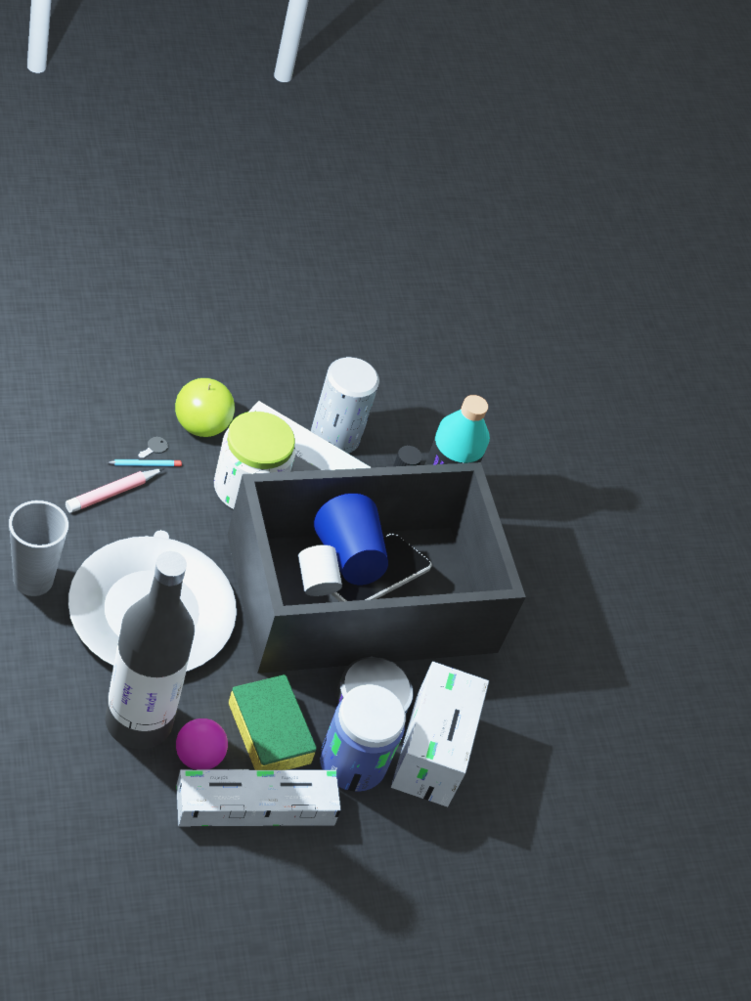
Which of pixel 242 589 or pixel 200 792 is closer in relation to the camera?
pixel 200 792

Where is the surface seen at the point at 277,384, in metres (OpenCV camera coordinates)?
(-0.130, -0.154, 2.224)

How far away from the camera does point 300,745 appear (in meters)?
1.856

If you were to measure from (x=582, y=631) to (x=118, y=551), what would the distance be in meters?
0.578

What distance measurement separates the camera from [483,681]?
74.95 inches

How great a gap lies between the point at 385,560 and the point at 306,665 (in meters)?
0.153

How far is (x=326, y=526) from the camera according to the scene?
199.1cm

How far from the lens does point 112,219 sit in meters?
2.348

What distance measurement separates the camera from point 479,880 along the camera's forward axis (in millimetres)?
1840

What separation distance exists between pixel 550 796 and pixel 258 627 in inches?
15.23

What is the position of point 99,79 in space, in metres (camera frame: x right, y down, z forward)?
(-0.416, -0.634, 2.525)

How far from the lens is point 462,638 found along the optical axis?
1.985 meters

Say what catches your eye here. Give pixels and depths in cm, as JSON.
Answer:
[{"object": "jar", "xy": [252, 451], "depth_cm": 200.9}, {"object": "box", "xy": [257, 798], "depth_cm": 180.3}]

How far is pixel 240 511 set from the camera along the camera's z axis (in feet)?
6.507

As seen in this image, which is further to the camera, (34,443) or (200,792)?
(34,443)

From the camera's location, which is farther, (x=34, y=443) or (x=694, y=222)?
(x=694, y=222)

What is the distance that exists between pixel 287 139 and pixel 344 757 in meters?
1.094

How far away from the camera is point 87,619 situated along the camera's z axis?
1.923 m
